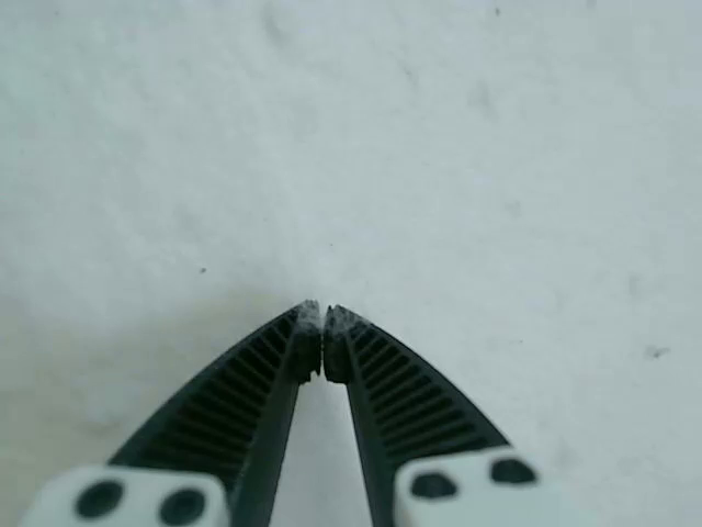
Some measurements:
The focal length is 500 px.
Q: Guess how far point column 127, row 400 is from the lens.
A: approximately 15 cm
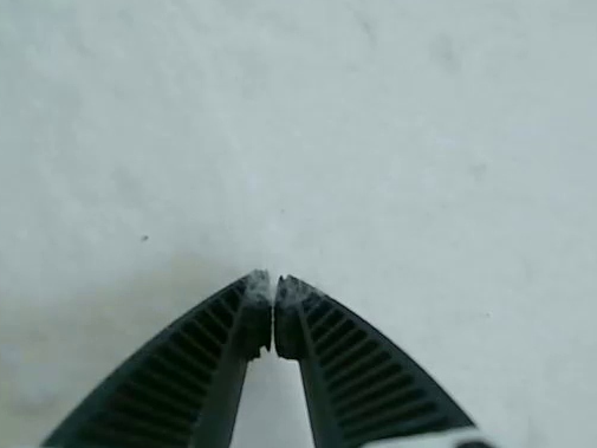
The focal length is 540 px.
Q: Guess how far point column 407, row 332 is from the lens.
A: approximately 17 cm
